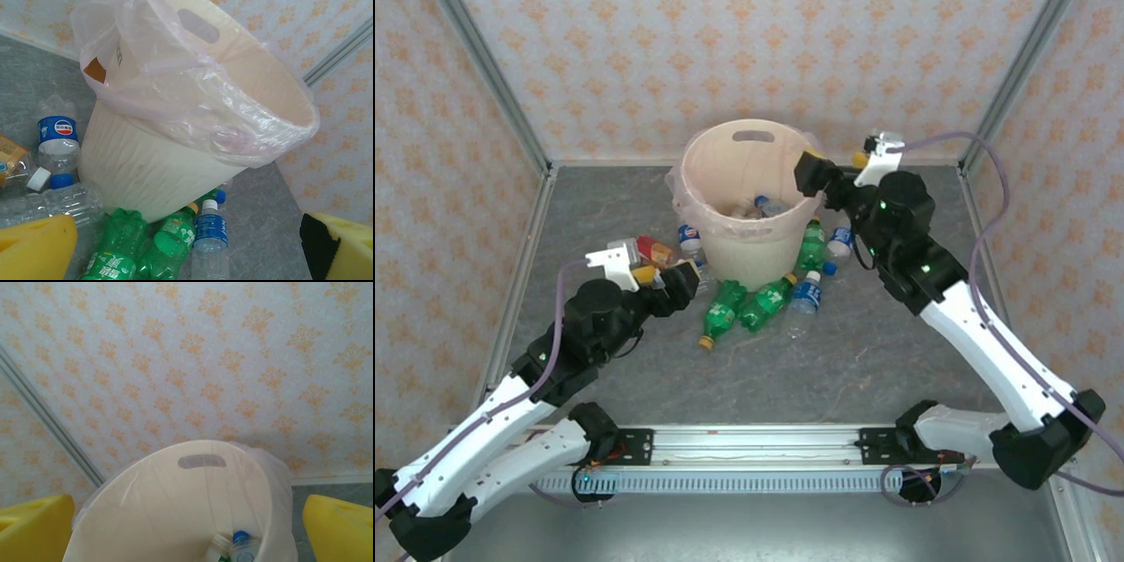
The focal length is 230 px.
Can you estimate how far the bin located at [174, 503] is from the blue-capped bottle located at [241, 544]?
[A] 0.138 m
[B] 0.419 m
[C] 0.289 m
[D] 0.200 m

[A] 0.138 m

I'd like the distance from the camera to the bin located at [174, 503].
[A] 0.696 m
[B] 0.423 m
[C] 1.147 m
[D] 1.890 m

[B] 0.423 m

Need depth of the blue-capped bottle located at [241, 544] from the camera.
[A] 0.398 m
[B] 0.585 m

[A] 0.398 m

